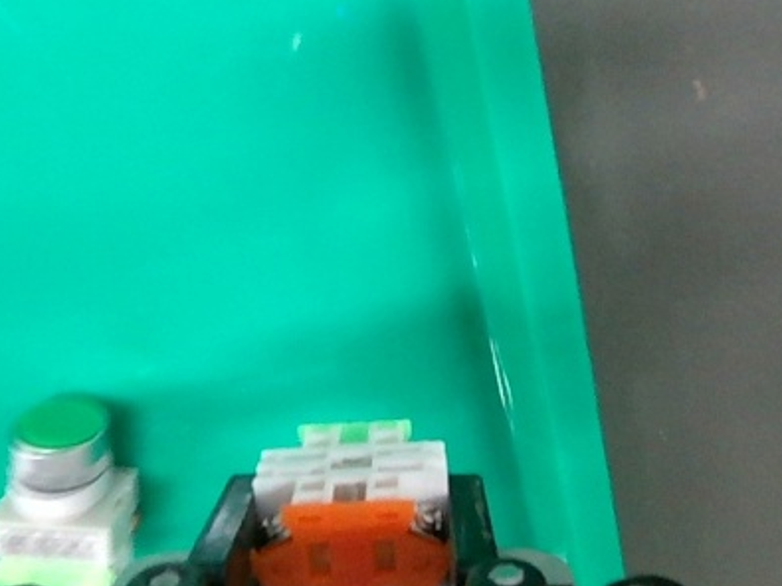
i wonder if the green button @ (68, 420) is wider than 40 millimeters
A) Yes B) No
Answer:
B
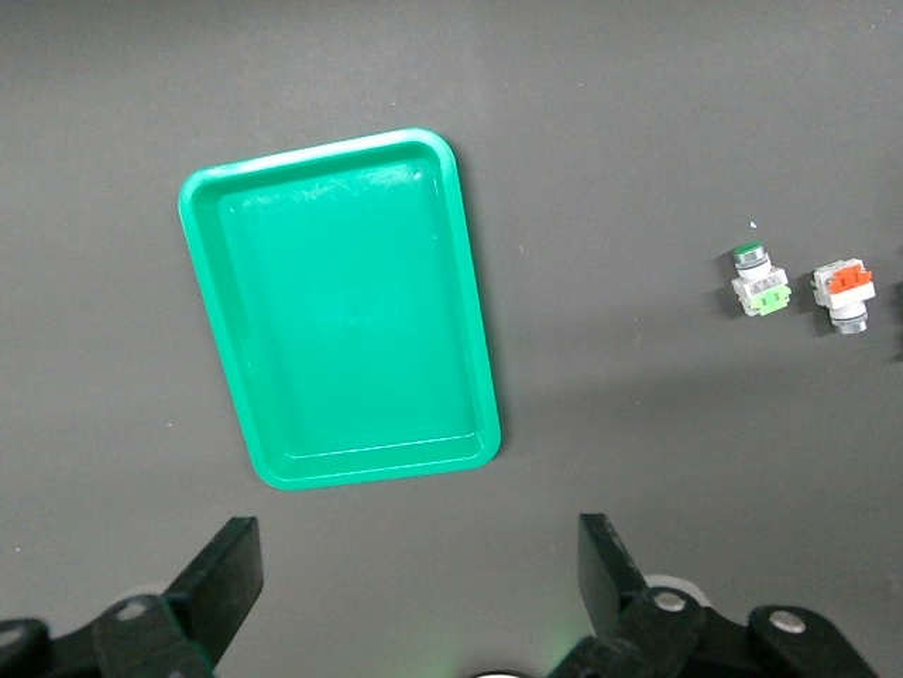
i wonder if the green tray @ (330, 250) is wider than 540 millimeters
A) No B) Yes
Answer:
A
